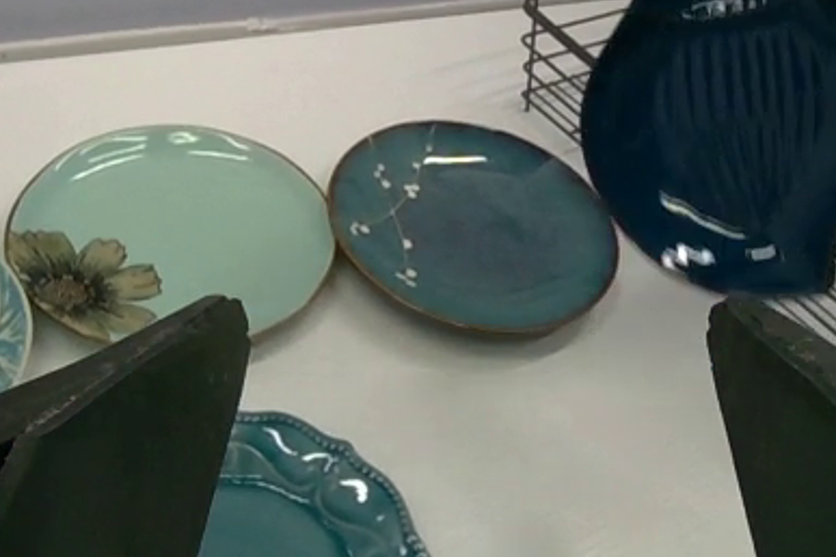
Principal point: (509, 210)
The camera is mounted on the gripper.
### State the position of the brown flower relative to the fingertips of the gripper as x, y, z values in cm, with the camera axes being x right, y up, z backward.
(-24.3, -3.1, -34.5)

